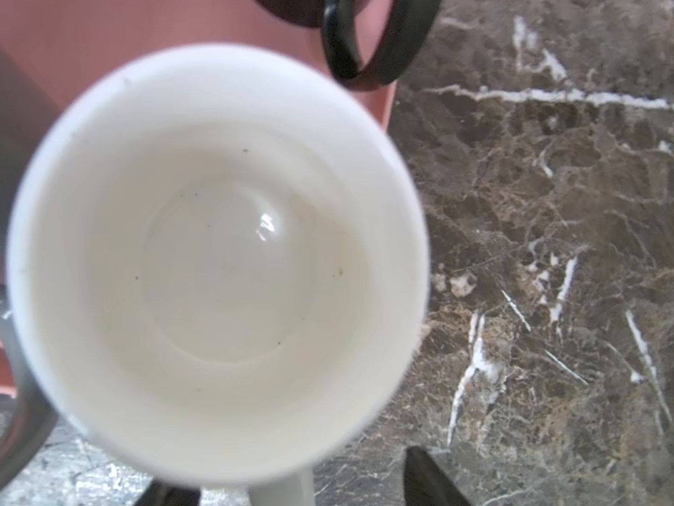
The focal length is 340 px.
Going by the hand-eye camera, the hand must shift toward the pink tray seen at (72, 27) up.
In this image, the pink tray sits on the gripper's left.
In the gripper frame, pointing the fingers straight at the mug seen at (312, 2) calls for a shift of 0.4 cm to the right and 12.1 cm up.
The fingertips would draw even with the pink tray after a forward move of 9.8 cm.
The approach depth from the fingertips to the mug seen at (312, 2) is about 11.3 cm.
